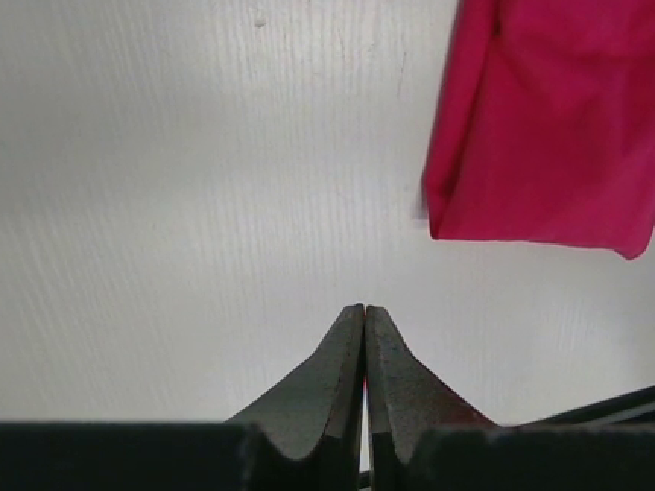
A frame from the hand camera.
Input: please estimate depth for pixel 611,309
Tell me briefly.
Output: The depth of pixel 611,309 is 422 mm.
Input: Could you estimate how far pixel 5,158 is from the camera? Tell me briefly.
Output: The camera sees pixel 5,158 at a depth of 279 mm.
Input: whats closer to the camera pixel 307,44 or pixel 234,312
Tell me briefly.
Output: Out of pixel 307,44 and pixel 234,312, closest to the camera is pixel 307,44.
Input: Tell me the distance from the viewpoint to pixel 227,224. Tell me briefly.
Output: Measured from the camera, pixel 227,224 is 320 mm away.
